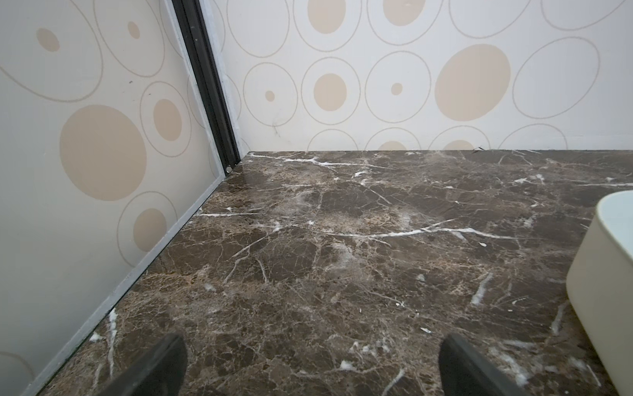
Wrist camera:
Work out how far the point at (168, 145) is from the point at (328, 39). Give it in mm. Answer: 296
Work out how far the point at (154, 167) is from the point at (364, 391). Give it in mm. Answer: 374
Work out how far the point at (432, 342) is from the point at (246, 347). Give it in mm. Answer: 146
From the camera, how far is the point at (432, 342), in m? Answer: 0.198
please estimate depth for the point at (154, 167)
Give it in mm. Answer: 375
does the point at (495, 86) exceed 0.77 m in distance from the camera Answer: nope
